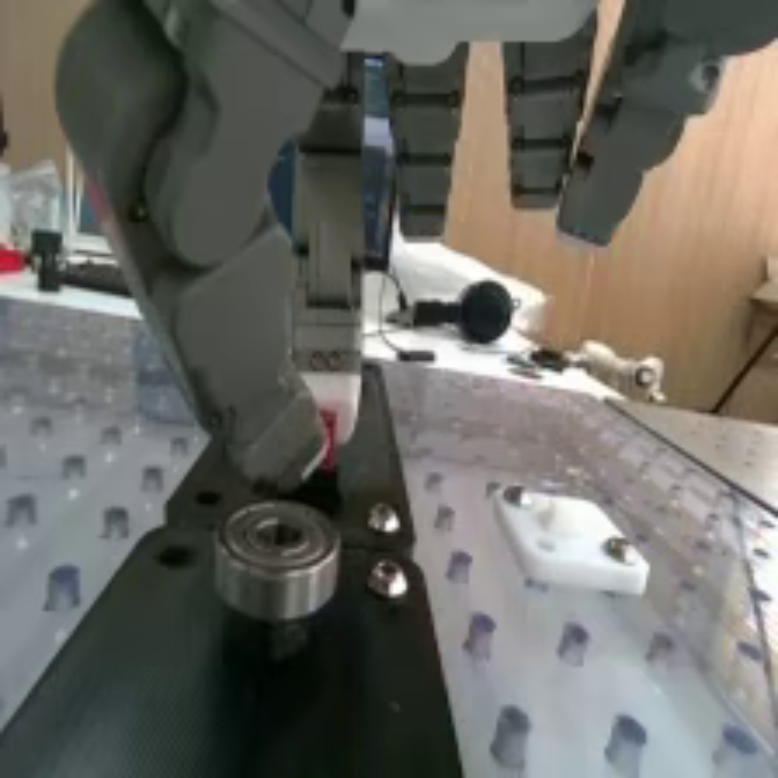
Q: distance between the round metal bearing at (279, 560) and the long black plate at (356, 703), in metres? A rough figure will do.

approx. 0.02 metres

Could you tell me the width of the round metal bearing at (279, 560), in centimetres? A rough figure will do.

approx. 2 centimetres

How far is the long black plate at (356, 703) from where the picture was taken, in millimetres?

approx. 82 millimetres

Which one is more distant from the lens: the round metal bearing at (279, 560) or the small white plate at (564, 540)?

the small white plate

